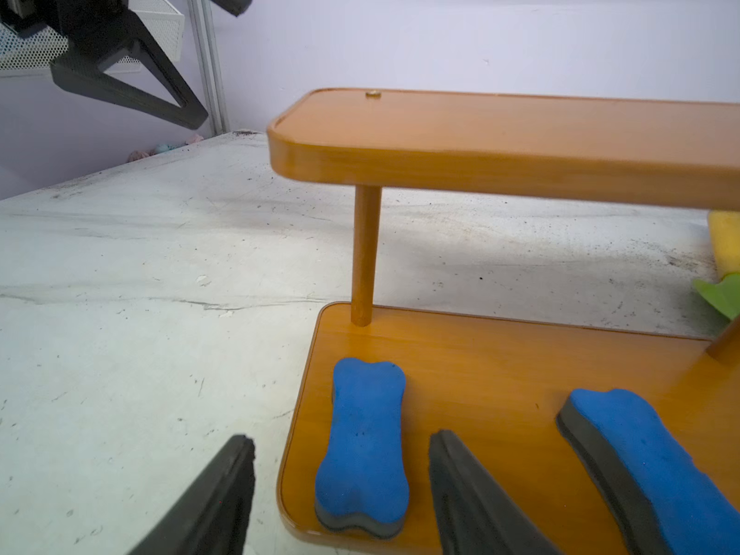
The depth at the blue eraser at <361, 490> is 124 mm.
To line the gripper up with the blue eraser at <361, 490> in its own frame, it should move 8 mm to the right and 41 mm down.
